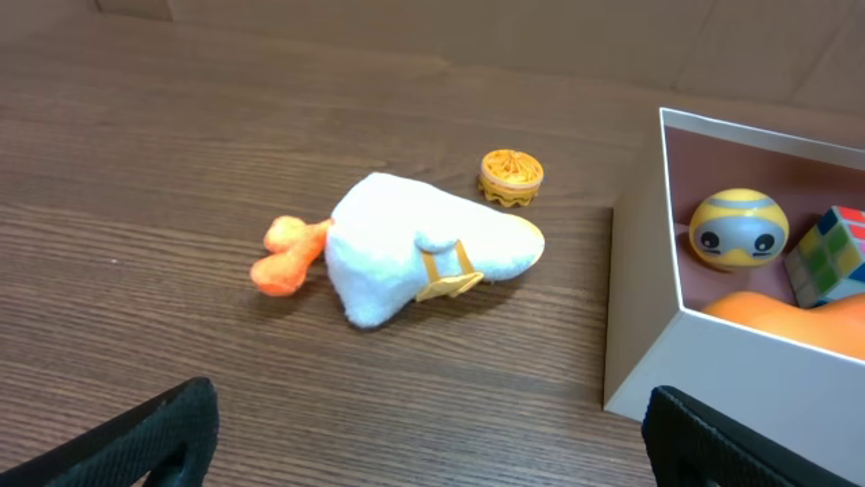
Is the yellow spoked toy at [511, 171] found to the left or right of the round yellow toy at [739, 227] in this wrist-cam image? left
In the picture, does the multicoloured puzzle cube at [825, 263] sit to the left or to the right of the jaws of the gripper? right
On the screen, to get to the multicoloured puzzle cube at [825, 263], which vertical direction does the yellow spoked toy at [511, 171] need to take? down
